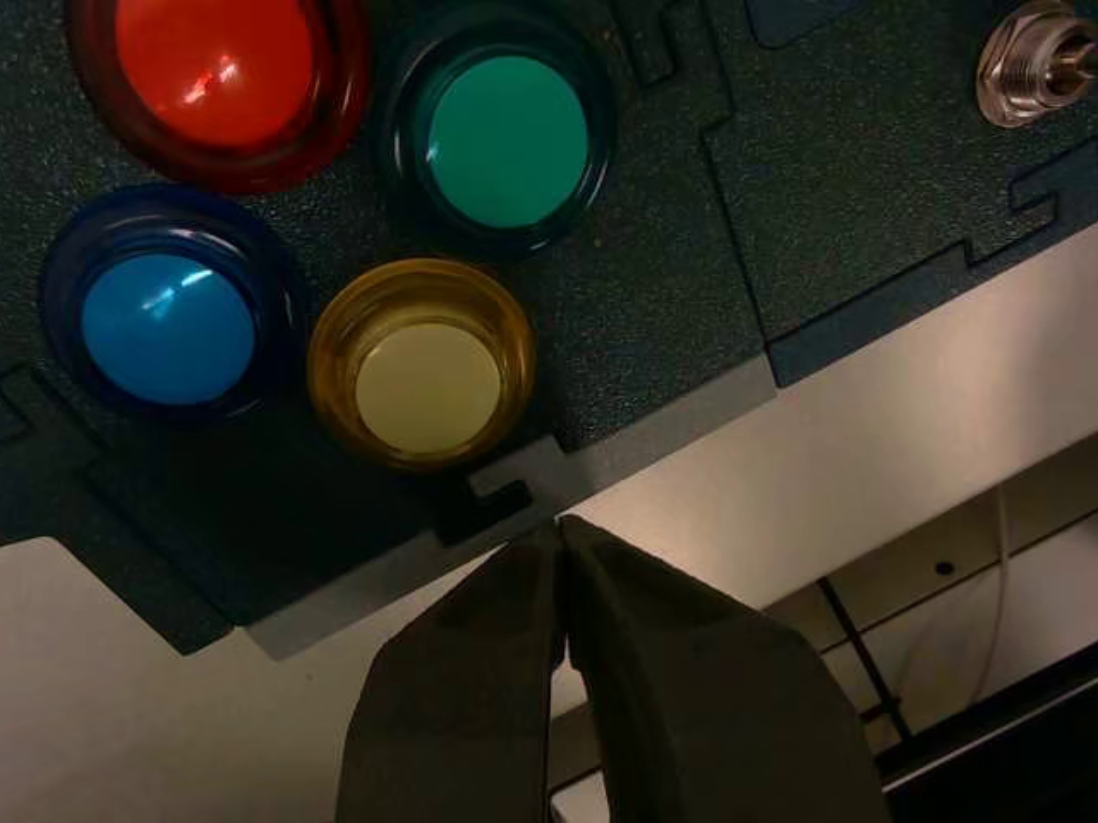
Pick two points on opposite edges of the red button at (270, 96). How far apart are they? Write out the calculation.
Actual size ≈ 3.0 cm
Edge pixels: (90, 96), (368, 96)
Size in the image = 368 − 90 = 278 px
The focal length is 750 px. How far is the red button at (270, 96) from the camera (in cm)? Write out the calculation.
Distance from the camera = focal length × actual size / size in the image = 750 × 3.0 / 278 = 8.1 cm
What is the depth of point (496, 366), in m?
0.105
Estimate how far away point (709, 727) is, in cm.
7.1
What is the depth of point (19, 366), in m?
0.097
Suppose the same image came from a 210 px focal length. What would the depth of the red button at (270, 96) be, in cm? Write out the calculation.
Distance from the camera = focal length × actual size / size in the image = 210 × 3.0 / 278 = 2.3 cm
